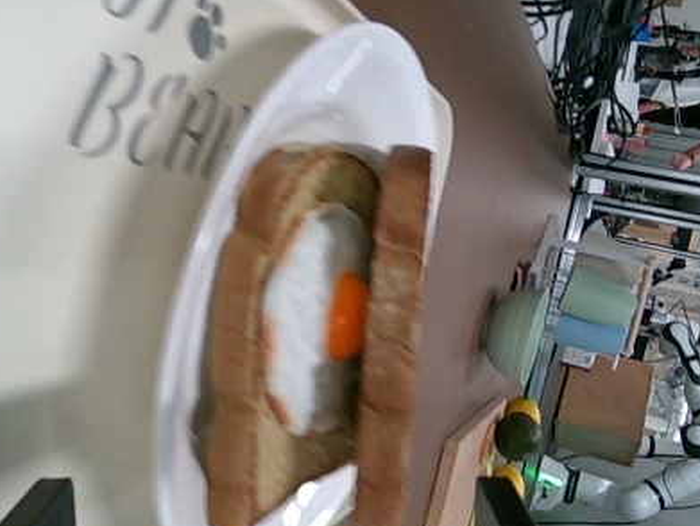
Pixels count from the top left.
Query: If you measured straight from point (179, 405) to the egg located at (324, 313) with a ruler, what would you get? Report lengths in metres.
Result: 0.061
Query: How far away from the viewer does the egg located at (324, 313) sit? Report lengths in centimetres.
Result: 25.7
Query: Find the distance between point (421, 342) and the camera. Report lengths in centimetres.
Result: 57.3
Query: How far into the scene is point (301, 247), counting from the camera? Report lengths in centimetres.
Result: 24.7
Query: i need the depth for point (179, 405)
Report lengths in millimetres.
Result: 230
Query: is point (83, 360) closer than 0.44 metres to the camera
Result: yes
